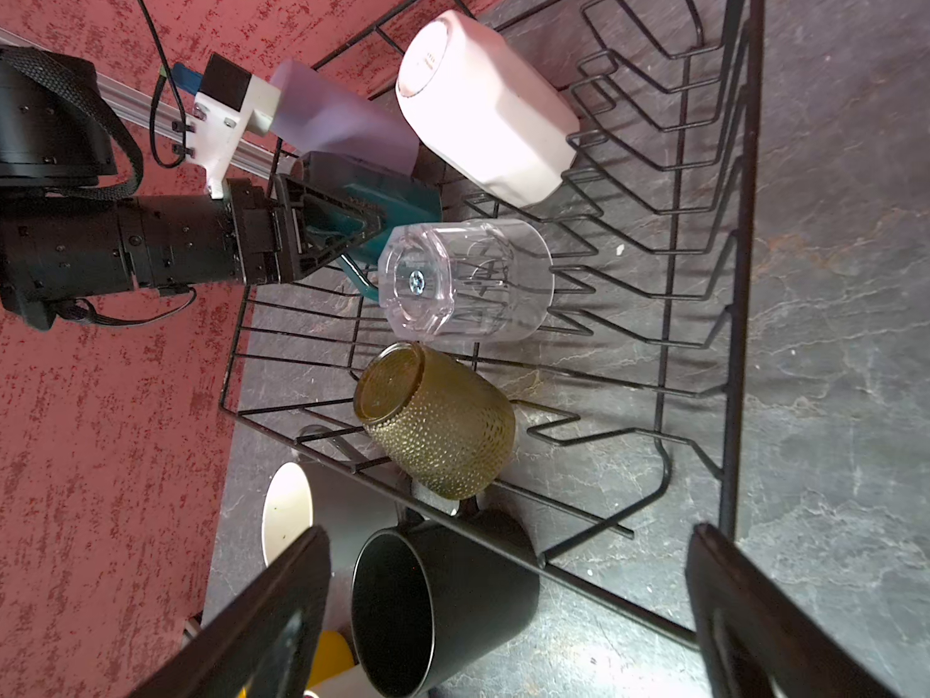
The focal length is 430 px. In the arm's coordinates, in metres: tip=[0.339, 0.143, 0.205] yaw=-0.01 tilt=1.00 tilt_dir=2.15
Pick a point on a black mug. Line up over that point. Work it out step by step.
Black mug: pixel (443, 599)
Spot straight below the gripper: (726, 492)
Offset right in the picture ≈ -0.128 m
Offset up in the picture ≈ -0.050 m
Picture right, in the arm's axes = (cos(yaw), sin(yaw)) = (cos(-0.01), sin(-0.01)) = (1.000, -0.010)
Picture up, in the arm's axes = (-sin(yaw), cos(yaw)) = (0.010, 1.000)
Move = offset right × picture right + offset up × picture up = -0.128 × (1.000, -0.010) + (-0.050) × (0.010, 1.000) = (-0.129, -0.049) m
Goal = tip + move = (0.339, 0.143) + (-0.129, -0.049) = (0.210, 0.094) m
Length of the move = √((-0.129)² + (-0.049)²) = 0.138 m
Lined up to begin with (within 0.02 m)? 0.138 ≥ 0.02, so no
